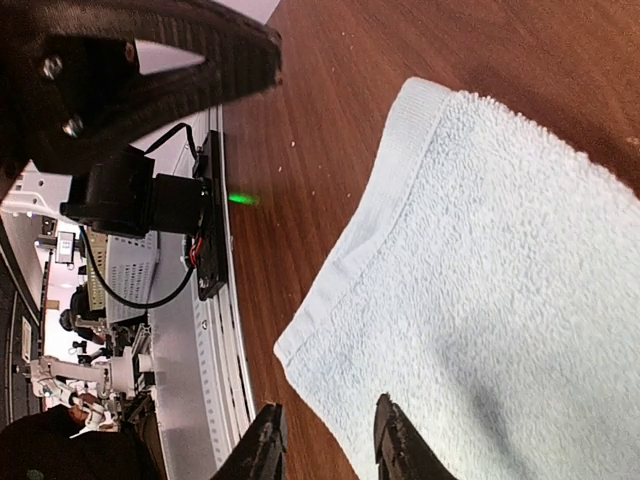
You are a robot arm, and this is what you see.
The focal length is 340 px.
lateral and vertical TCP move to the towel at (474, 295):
0.051 meters to the right, 0.024 meters up
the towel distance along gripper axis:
0.031 meters
